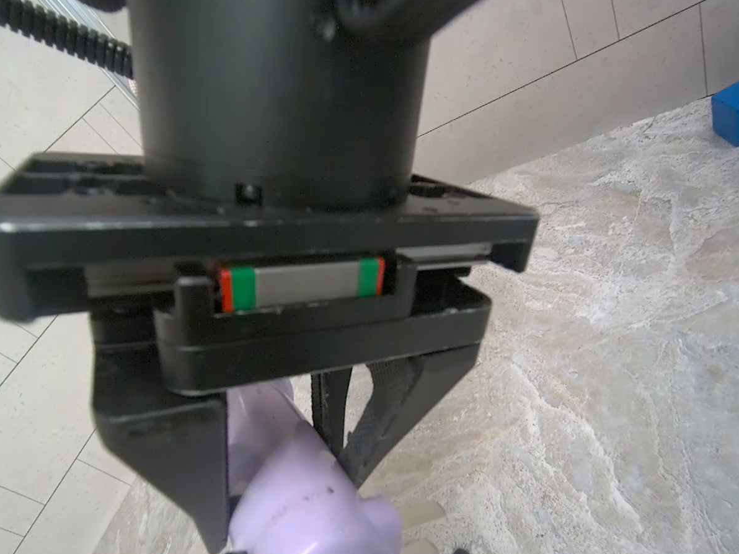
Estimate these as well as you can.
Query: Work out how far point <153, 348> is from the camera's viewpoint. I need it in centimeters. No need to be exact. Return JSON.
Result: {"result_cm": 8}
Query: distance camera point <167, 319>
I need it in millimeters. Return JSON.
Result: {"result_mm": 66}
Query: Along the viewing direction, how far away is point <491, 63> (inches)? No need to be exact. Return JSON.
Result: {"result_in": 19}
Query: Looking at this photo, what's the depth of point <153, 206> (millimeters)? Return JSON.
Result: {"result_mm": 66}
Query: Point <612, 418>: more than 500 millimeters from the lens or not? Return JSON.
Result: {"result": false}
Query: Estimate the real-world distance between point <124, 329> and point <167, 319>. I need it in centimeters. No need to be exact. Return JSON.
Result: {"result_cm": 2}
